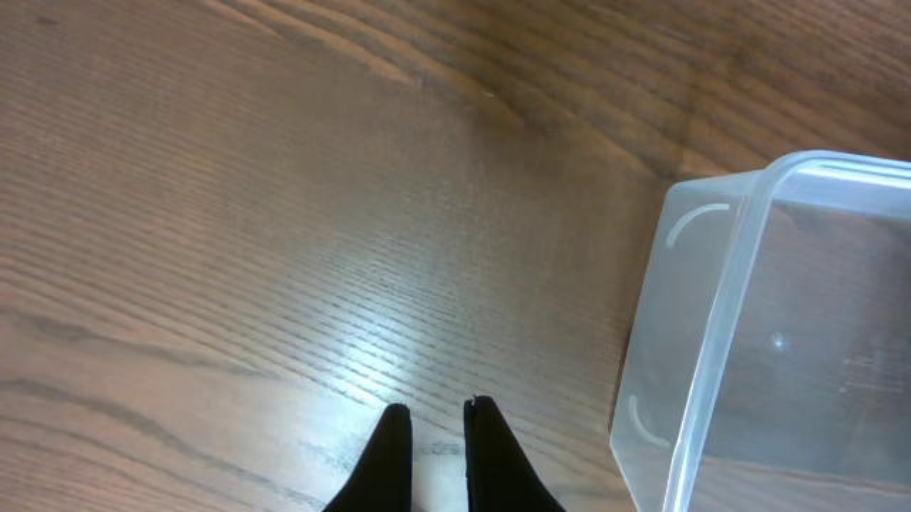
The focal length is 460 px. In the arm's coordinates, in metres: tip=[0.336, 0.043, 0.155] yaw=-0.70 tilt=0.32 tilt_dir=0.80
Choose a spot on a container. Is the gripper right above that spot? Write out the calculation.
Container: at (763, 411)
Spot straight below the gripper: (450, 276)
Error right in the image ≈ 0.188 m
Error up in the image ≈ -0.081 m
Image right, in the arm's axes = (cos(yaw), sin(yaw)) = (cos(-0.70), sin(-0.70)) = (0.765, -0.644)
Image up, in the arm's axes = (-sin(yaw), cos(yaw)) = (0.644, 0.765)
Move = error right × image right + error up × image up = 0.188 × (0.765, -0.644) + (-0.081) × (0.644, 0.765) = (0.092, -0.183) m
Target = tip + move = (0.336, 0.043) + (0.092, -0.183) = (0.428, -0.140) m
Distance to move = √(0.092² + (-0.183)²) = 0.205 m
Lined up (within 0.02 m)? 0.205 ≥ 0.02, so no
